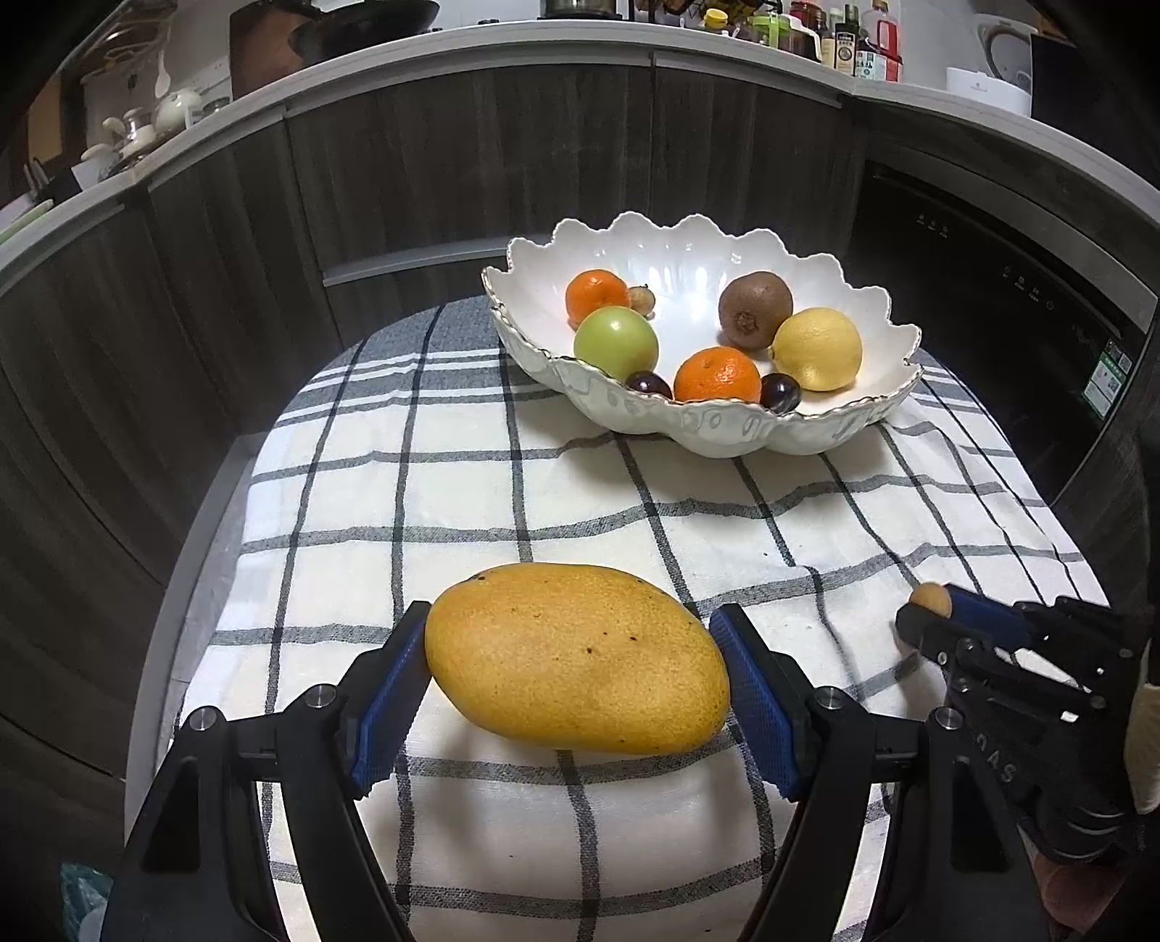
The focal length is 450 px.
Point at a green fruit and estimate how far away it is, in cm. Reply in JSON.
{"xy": [614, 338], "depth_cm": 22.9}
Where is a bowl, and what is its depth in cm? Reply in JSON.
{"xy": [690, 259], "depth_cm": 34.1}
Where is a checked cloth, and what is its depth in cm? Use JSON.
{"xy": [420, 466], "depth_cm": 23.2}
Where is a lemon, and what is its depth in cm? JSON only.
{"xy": [815, 348], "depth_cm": 23.0}
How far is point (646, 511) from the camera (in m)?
0.211
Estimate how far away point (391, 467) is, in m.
0.232
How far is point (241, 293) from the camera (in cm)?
61.9
